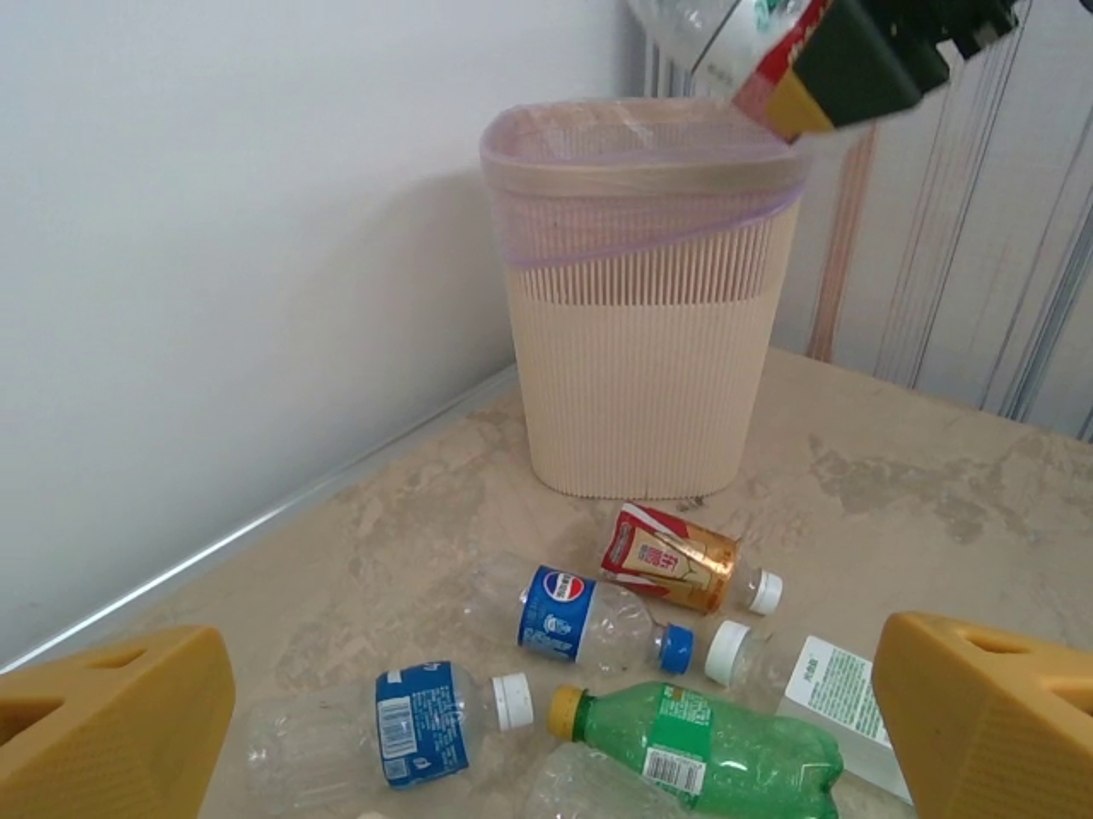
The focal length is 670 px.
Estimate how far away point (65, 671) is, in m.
0.077
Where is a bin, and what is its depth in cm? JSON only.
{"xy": [641, 342], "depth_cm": 48.0}
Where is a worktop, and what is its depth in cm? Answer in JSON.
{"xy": [957, 511], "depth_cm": 57.3}
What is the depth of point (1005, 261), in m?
0.685
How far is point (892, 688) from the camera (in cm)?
8.9
